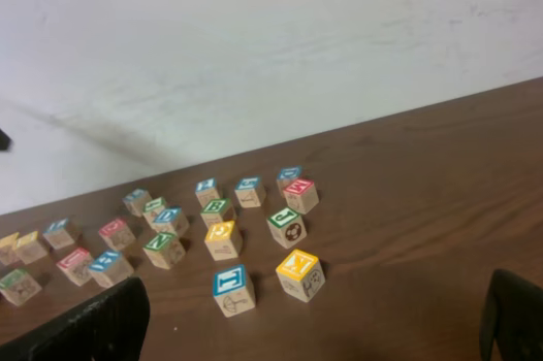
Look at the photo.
Only counting the approach direction, the yellow block at (296, 266) is forward of the fingertip plane by 7 in.
